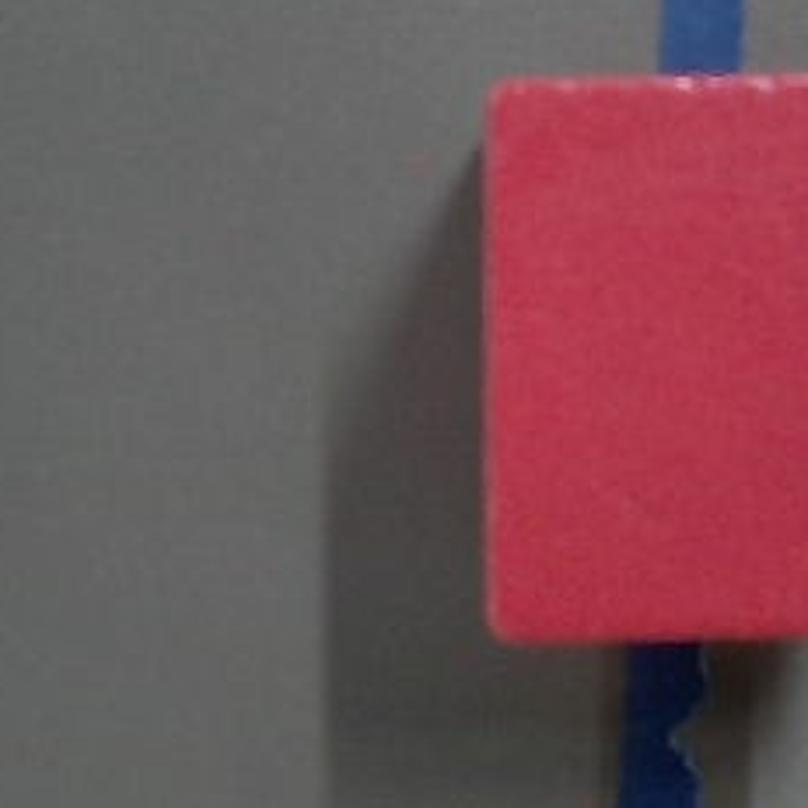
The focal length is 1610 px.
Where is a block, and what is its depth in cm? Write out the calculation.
Position in the image: (753, 278)
Opposite edges: (757, 78), (757, 634)
Span in pixels = 634 - 78 = 556 px
Real span ~ 5.0 cm
Distance = focal length * real span / span in pixels = 1610 * 5.0 / 556 = 14.5 cm
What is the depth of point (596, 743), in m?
0.197
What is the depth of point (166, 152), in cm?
19.4
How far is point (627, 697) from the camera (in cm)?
19.6
